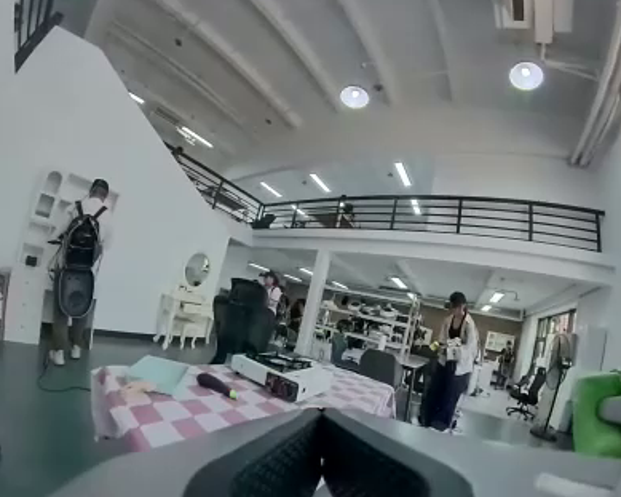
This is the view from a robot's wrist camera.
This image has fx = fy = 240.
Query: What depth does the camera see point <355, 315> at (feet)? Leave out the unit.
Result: 14.7
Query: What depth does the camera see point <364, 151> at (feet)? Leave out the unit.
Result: 19.3
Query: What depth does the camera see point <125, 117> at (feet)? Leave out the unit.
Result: 8.9
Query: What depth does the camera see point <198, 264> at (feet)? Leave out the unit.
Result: 12.7
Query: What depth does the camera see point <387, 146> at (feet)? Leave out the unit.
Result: 18.2
